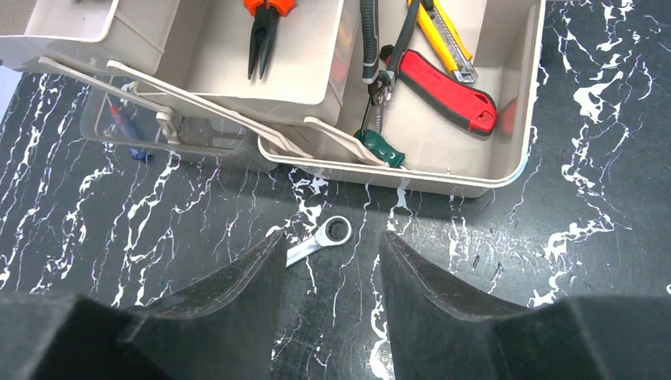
(1) In which direction and by how much should the end effector translate sideways to align with the wrench seen at (x=322, y=241) in cm?
Solution: Something like 1.1cm to the left.
(2) So how far away from us is the wrench seen at (x=322, y=241) in this picture in cm?
Solution: The camera is 37.0cm from the wrench seen at (x=322, y=241).
